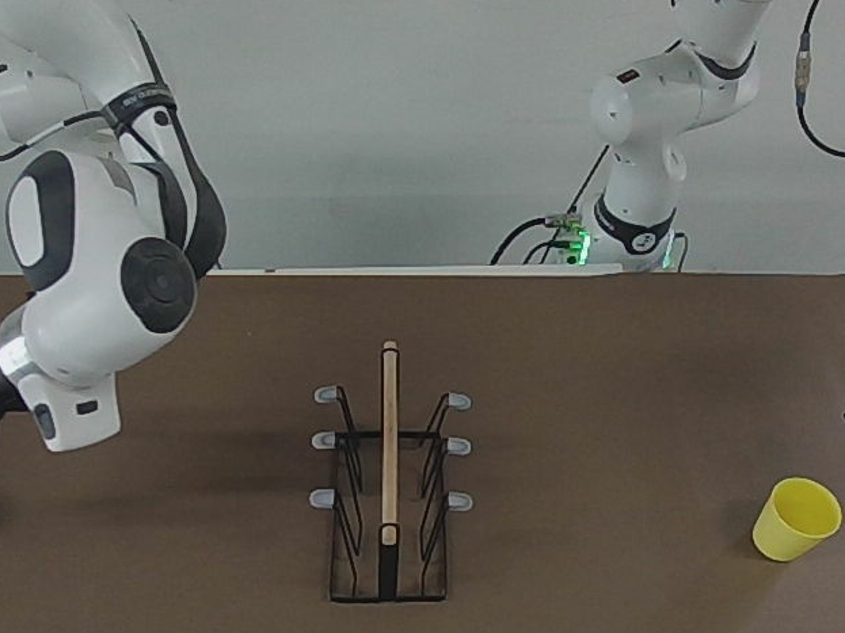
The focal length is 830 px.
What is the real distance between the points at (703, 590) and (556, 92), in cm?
115.7
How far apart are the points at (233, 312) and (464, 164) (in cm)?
86.7
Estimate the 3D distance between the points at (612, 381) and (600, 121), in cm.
35.5
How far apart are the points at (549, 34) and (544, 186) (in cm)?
36.3
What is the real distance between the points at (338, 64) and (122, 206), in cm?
115.1
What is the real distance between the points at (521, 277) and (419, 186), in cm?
73.3
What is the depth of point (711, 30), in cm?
100.3
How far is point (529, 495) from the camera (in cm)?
102.6
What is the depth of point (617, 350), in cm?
117.0
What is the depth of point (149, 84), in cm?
74.0
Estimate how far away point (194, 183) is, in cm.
72.4
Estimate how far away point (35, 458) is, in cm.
104.7
